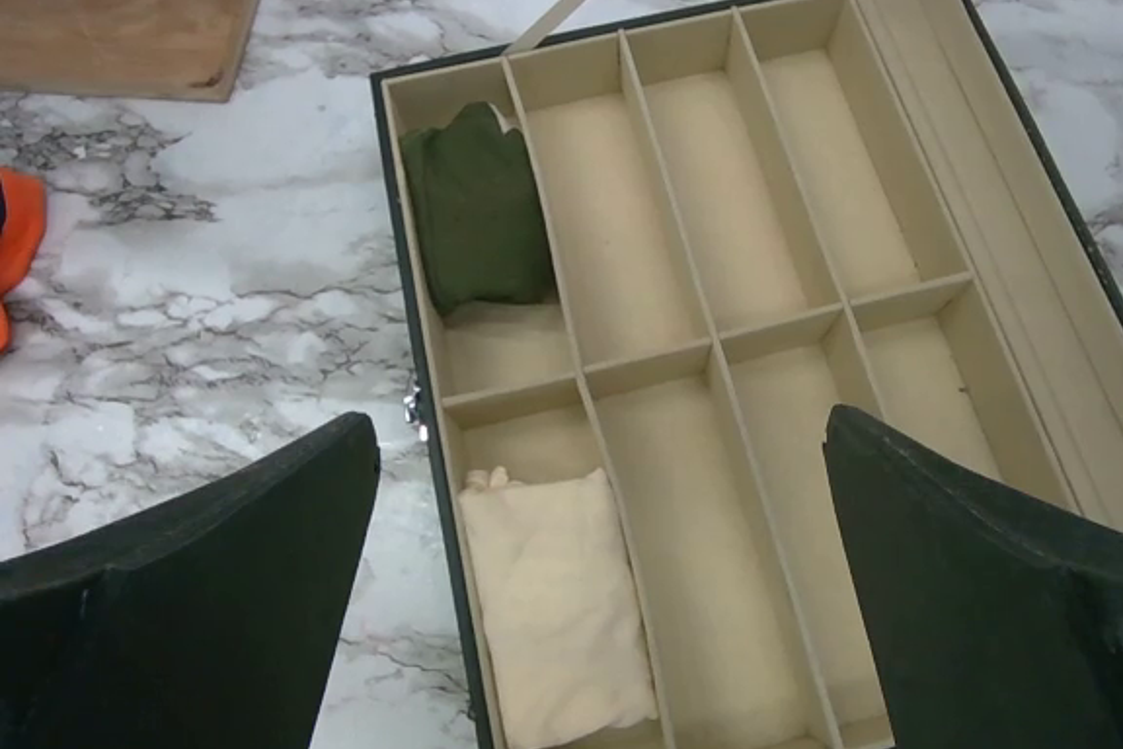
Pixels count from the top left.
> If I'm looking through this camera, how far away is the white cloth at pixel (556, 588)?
The camera is 284 millimetres from the white cloth at pixel (556, 588).
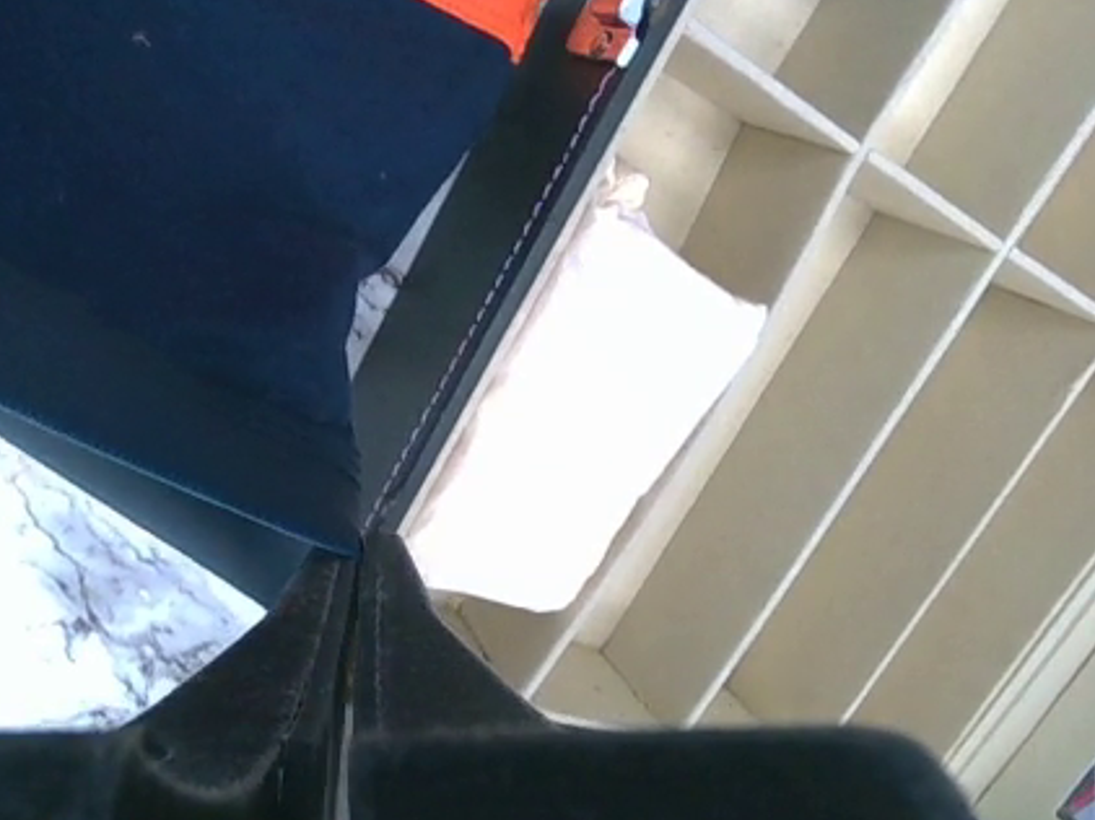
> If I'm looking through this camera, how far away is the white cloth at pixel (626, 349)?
The camera is 230 millimetres from the white cloth at pixel (626, 349).
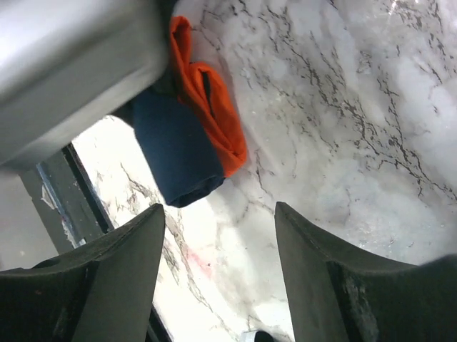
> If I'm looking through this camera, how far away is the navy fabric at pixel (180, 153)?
The camera is 157 millimetres from the navy fabric at pixel (180, 153).
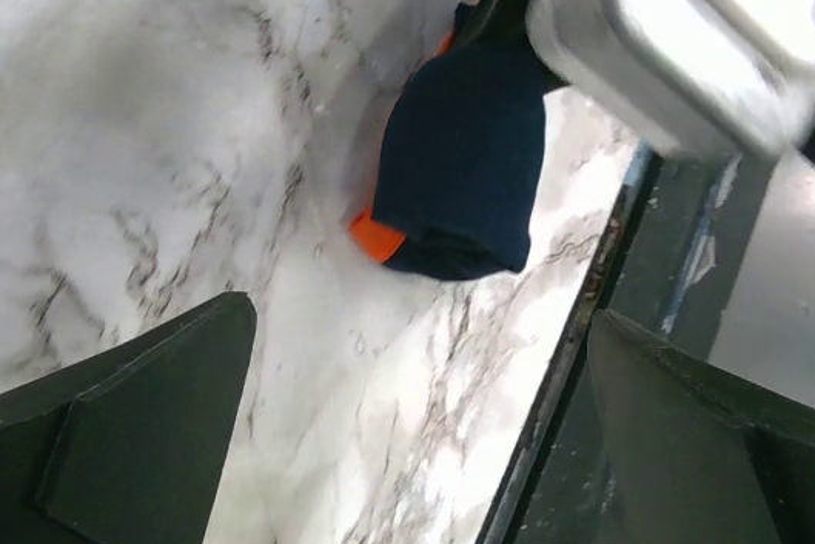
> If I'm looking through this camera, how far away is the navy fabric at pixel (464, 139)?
The camera is 198 millimetres from the navy fabric at pixel (464, 139).
